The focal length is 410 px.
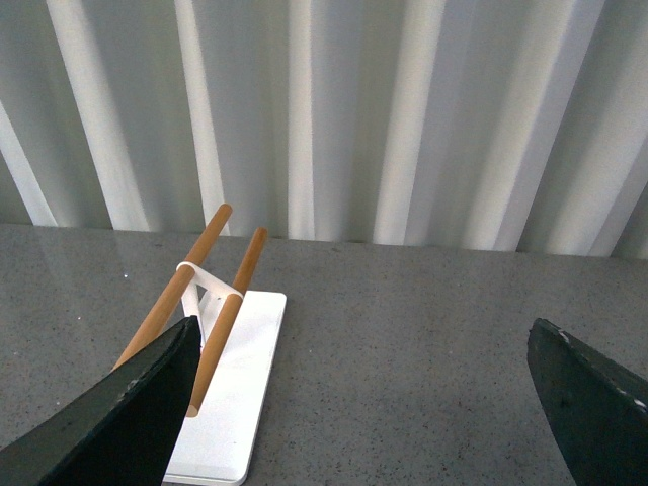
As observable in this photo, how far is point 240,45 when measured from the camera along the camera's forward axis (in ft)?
1.80

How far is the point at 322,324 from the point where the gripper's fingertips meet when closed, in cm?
42.1

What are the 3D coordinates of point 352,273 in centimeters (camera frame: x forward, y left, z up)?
(61.8, -4.4, -3.8)

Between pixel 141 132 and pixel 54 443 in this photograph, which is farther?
pixel 141 132

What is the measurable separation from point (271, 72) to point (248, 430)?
1.547 feet

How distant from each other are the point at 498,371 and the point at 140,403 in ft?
1.52

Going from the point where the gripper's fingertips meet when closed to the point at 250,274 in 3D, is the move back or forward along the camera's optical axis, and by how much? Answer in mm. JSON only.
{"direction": "forward", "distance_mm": 310}

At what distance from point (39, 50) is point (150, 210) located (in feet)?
0.89

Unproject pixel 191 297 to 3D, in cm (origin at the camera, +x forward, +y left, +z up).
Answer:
(38.8, 12.7, -4.6)

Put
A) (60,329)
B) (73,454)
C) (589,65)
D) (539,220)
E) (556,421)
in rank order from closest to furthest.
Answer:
(73,454)
(556,421)
(60,329)
(589,65)
(539,220)

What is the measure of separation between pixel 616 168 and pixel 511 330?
0.981ft

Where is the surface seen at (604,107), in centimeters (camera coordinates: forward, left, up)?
(56.4, -39.7, 19.9)

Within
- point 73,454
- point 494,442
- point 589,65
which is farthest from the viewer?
point 589,65

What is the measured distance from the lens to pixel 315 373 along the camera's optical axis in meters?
0.45

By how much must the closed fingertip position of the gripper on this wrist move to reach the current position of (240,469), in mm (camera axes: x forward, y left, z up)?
(247, 81, -170)

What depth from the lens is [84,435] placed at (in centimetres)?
6.2

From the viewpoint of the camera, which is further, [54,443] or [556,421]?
[556,421]

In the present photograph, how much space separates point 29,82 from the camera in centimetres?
59.0

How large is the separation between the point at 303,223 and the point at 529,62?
1.317ft

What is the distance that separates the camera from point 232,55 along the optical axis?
21.57 inches

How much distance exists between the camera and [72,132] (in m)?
0.65

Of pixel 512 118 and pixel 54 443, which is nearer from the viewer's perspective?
pixel 54 443

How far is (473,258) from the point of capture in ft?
2.20

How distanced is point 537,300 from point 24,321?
0.69m

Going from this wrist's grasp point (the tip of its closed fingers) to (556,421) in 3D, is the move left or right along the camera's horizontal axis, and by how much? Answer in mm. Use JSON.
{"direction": "right", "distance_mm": 43}

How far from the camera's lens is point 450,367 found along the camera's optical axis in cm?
46.1

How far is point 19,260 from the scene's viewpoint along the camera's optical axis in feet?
2.01
